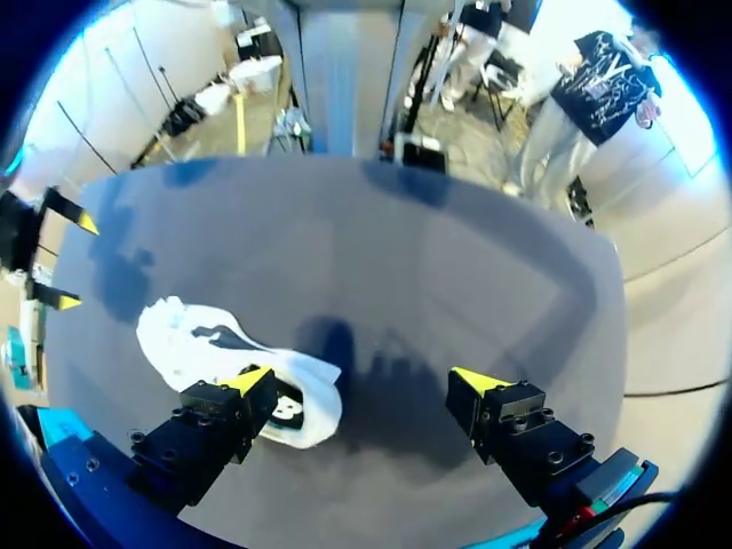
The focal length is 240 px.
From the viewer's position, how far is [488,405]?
2.46 inches

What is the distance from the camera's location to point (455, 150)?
4.611ft

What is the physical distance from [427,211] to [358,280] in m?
0.148

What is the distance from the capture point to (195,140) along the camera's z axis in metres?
1.345

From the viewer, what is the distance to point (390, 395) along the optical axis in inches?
10.54

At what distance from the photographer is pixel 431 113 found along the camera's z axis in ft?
4.992

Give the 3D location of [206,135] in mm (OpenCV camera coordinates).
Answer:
(-1249, -1146, 1361)

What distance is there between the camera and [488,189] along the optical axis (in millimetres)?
365

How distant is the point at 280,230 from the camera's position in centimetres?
31.6

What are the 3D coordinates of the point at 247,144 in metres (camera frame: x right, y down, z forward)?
(-0.798, -0.929, 1.334)

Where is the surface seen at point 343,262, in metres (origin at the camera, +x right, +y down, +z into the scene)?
(-0.026, -0.022, 0.310)

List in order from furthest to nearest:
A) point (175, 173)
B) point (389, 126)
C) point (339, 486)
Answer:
point (389, 126) > point (175, 173) > point (339, 486)

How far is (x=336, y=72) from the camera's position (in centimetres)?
41.4

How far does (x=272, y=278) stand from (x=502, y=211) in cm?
37.9

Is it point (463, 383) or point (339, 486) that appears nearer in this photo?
point (463, 383)

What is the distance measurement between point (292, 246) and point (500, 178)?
1611 millimetres

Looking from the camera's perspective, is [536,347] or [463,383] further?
[536,347]

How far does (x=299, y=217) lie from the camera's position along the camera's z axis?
32.4 cm

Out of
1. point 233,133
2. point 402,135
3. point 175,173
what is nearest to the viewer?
point 175,173

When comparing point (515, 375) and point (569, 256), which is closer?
point (515, 375)

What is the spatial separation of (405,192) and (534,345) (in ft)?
1.020

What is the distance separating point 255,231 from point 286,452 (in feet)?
0.987

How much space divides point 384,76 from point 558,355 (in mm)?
715
